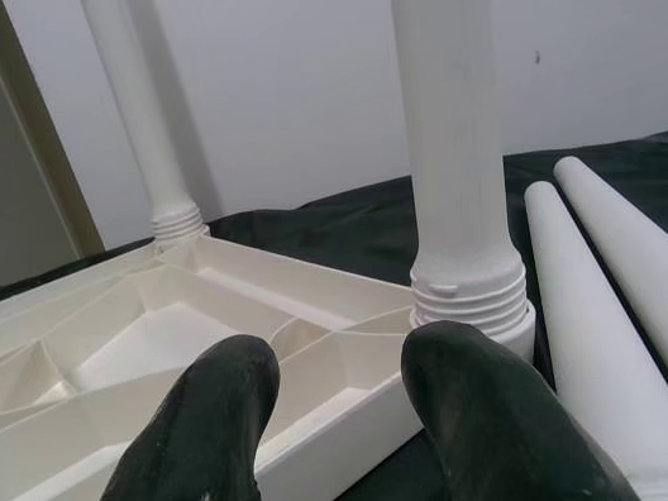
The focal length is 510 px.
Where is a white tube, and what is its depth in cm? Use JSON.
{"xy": [176, 214], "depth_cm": 48.4}
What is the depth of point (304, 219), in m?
0.473
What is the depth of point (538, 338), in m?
0.223
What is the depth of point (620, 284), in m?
0.248
